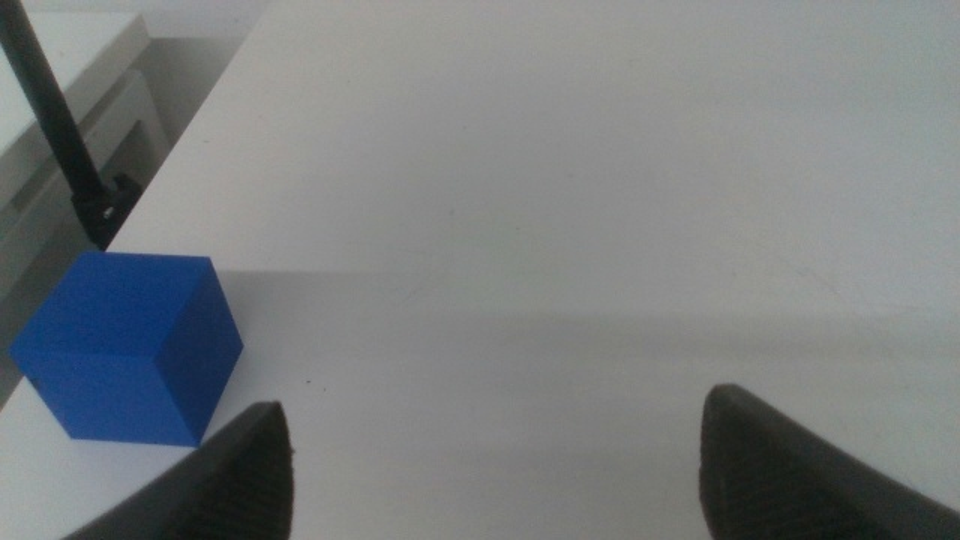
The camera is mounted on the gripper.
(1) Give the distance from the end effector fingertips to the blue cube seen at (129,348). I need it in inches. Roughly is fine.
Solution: about 6 inches
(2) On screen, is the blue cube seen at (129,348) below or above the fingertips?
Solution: above
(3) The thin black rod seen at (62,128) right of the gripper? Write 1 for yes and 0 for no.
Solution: 0
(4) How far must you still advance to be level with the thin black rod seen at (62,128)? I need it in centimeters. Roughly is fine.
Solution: about 30 centimeters
